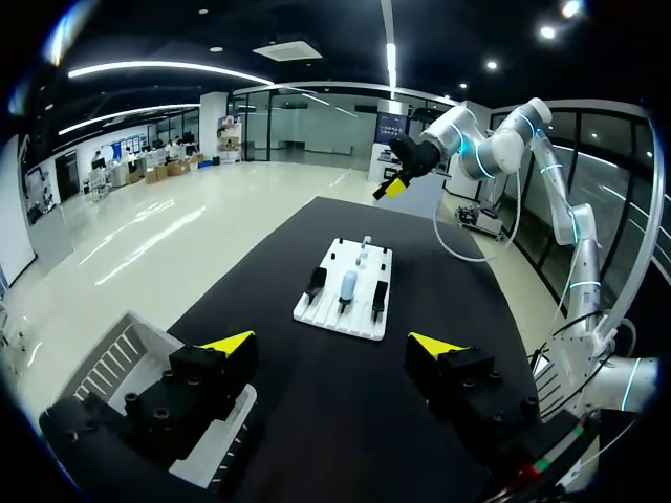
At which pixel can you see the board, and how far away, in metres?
(333,315), 0.371 metres

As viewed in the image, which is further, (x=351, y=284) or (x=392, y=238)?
(x=392, y=238)

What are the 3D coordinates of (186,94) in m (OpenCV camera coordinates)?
(-3.958, -4.166, 3.528)

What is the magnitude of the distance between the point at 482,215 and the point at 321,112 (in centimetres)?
416.0

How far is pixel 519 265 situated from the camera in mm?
2075

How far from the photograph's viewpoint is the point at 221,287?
406mm

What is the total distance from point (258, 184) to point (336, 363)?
12.121 ft

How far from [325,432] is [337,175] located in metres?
4.34

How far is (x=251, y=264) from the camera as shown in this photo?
1.599 feet

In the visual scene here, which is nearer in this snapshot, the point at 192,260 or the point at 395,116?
the point at 192,260

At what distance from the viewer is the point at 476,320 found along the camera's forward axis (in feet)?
1.25

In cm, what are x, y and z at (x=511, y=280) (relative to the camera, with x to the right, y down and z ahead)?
(180.0, 26.4, 177.9)

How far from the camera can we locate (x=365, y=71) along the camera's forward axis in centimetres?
331.7

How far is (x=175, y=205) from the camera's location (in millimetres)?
2689

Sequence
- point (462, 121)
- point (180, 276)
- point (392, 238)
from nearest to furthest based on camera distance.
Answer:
point (462, 121) < point (392, 238) < point (180, 276)

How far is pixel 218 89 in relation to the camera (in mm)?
3821

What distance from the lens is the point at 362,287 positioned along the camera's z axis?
450 mm

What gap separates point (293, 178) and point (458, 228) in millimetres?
3472
